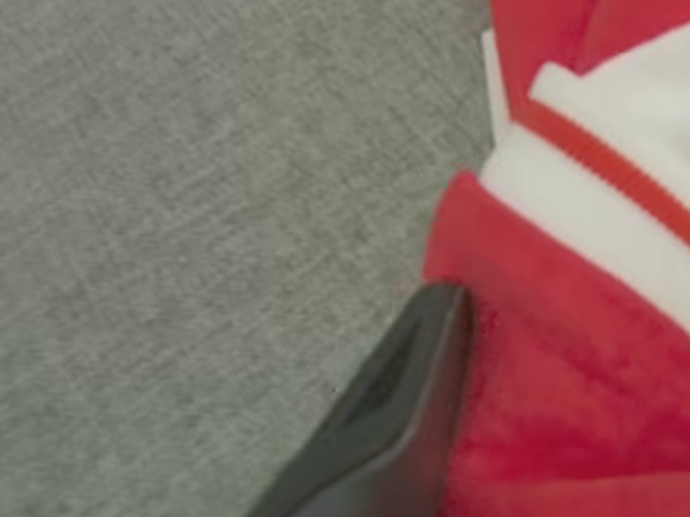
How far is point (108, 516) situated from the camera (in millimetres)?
110

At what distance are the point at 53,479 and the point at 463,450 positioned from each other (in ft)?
0.16

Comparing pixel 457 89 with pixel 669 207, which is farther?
pixel 457 89

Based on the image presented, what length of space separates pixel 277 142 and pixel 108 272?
0.03 metres

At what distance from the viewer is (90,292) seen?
12.5 centimetres

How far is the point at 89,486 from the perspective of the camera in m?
0.11

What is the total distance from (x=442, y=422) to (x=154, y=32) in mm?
81

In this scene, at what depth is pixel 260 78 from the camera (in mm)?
133

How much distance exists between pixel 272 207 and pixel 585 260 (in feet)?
0.14

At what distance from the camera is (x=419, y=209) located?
0.379ft

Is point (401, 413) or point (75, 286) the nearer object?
point (401, 413)

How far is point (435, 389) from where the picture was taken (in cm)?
9.1

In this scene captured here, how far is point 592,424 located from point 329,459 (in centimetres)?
2.9

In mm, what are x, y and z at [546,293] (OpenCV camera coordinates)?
(23, 4, 98)

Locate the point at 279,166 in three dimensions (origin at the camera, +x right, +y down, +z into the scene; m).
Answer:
(-0.008, -0.012, 0.125)

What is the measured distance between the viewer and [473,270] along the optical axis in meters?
0.11

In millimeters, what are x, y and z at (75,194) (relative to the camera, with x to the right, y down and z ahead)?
(-35, -9, 133)

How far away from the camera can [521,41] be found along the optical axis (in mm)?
117

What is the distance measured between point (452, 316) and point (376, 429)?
0.02 m

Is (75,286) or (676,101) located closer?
(676,101)

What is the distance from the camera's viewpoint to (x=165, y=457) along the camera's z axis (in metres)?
0.11
